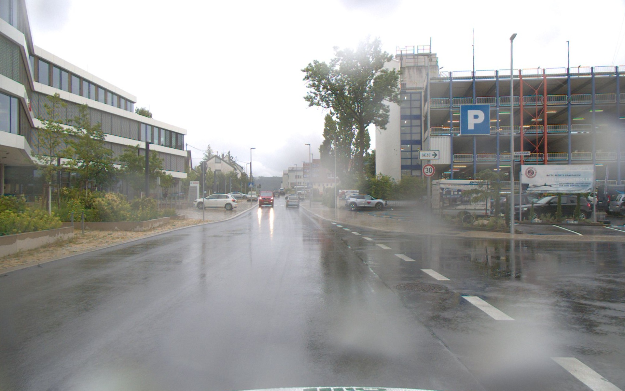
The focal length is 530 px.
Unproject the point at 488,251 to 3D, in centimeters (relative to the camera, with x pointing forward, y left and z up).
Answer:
(2630, -855, -281)

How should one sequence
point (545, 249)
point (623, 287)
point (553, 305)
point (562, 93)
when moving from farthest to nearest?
point (562, 93), point (545, 249), point (623, 287), point (553, 305)

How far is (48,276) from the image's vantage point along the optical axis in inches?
388

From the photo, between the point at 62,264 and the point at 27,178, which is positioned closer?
the point at 62,264

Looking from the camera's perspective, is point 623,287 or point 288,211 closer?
point 623,287

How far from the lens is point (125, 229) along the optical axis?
2132cm

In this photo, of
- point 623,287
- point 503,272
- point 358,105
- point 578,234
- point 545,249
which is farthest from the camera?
point 358,105

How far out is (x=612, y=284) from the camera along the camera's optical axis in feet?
29.9

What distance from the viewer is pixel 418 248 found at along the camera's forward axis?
25.4 m

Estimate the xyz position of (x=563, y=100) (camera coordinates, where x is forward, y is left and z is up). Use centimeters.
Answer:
(5949, -2788, 995)

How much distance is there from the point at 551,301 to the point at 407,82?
217ft

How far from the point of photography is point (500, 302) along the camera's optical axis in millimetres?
7514

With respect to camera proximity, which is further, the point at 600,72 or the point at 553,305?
the point at 600,72

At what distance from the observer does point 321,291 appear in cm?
836

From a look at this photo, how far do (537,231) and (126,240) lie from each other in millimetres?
17008

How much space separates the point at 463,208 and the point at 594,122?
53.4 meters

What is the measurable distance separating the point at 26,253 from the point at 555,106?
58582 mm

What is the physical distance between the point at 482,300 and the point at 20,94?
46951mm

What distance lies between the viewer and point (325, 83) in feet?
193

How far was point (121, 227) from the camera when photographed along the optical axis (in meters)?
21.3

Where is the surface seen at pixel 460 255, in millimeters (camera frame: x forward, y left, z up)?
(26203, -7112, -2990)

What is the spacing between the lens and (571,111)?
62146mm

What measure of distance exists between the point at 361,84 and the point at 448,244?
3174cm
